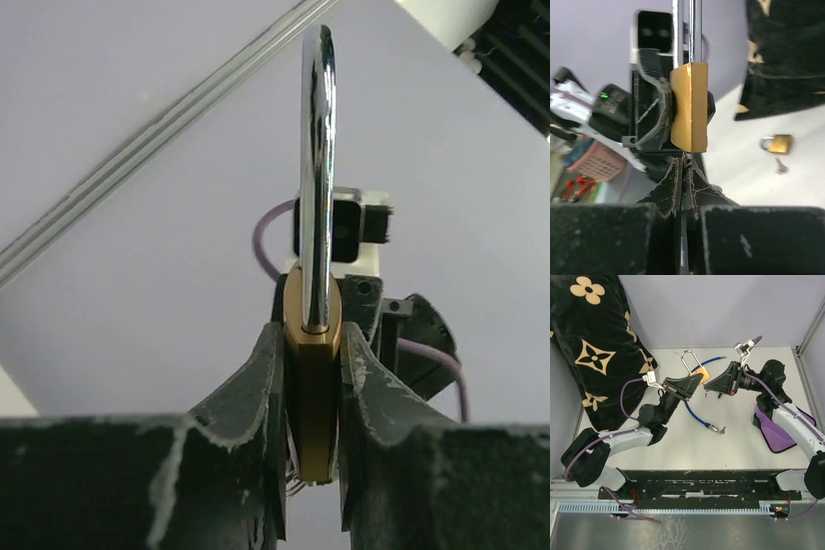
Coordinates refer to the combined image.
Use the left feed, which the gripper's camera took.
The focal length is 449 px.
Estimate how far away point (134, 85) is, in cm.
68.7
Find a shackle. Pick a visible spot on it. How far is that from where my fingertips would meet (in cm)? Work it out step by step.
Where the fingertips would meet: pixel (315, 332), depth ≈ 14.9 cm
Shackle: pixel (315, 172), depth ≈ 10.0 cm
Forward = object depth - fingertip depth = 10.0 - 14.9 = -4.9 cm
Right of the fingertips ≈ 0.1 cm
Down from the fingertips ≈ -4.2 cm
Total distance = √(forward² + right² + down²) = √((-4.9)² + 0.1² + (-4.2)²) = 6.5 cm
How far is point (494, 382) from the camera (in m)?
0.722
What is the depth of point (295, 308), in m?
0.121
